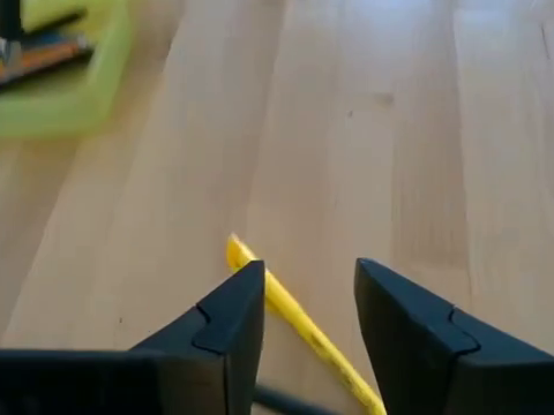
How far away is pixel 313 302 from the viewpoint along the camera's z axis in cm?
22.4

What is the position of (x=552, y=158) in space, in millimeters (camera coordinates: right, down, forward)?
(186, -33, 258)

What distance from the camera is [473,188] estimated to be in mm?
251

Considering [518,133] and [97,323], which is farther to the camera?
[518,133]

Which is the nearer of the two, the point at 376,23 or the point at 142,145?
the point at 142,145

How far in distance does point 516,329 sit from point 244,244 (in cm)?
16.5

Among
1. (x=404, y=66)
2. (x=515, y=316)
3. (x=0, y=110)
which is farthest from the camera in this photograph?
(x=404, y=66)

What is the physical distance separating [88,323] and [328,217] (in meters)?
0.17

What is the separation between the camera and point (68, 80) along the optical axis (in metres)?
0.31

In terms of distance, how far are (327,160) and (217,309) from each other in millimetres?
203

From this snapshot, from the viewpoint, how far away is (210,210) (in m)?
0.25

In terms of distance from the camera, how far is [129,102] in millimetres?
297

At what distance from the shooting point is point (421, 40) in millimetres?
309

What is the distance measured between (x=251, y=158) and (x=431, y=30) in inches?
7.46

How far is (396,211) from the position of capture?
0.808ft

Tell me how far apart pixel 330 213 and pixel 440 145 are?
0.09 m

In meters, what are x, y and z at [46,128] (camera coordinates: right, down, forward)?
(-0.176, -0.060, 0.277)

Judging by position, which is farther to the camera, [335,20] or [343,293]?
[335,20]

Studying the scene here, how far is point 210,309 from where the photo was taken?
0.07 meters

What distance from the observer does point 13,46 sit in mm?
315

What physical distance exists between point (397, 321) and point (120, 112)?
283 mm

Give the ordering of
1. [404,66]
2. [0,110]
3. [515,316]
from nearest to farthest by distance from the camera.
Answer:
[515,316] < [0,110] < [404,66]

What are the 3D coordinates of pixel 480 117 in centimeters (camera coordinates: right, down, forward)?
(14.7, -6.6, 27.5)
